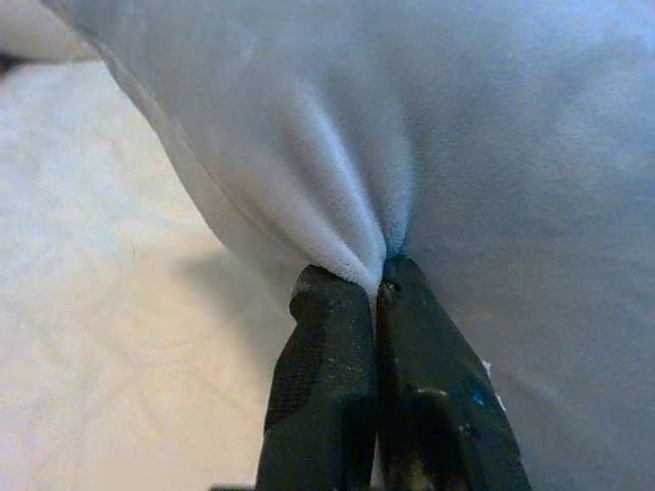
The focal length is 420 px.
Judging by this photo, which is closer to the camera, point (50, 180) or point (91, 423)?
point (91, 423)

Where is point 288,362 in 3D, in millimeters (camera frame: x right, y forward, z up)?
(-7, 69, -19)

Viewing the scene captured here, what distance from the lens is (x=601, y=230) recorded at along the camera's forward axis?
0.091 meters

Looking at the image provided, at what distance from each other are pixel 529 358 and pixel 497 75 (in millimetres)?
62

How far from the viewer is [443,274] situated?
0.321 feet

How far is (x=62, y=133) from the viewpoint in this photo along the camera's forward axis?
658 millimetres

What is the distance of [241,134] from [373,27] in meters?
0.033

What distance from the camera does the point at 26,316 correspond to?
0.384 metres

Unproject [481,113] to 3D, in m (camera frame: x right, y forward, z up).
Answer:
(0.031, 0.085, 0.027)

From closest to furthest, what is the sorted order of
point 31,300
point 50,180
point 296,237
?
1. point 296,237
2. point 31,300
3. point 50,180

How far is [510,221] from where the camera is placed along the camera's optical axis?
0.306 ft

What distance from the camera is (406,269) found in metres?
0.088

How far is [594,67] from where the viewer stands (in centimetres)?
8.5

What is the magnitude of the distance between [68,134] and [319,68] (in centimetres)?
71.6

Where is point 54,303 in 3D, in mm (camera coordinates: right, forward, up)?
(-256, 395, -51)

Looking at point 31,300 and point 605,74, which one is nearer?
point 605,74

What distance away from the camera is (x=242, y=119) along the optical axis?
0.085m

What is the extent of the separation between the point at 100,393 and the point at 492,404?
0.342m

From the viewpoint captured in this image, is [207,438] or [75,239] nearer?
[207,438]

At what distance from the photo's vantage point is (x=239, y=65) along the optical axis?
8.5 cm

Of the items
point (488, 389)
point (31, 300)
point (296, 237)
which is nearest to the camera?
point (488, 389)

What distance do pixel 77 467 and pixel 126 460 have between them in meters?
0.032

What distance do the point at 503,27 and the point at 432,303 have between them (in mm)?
54
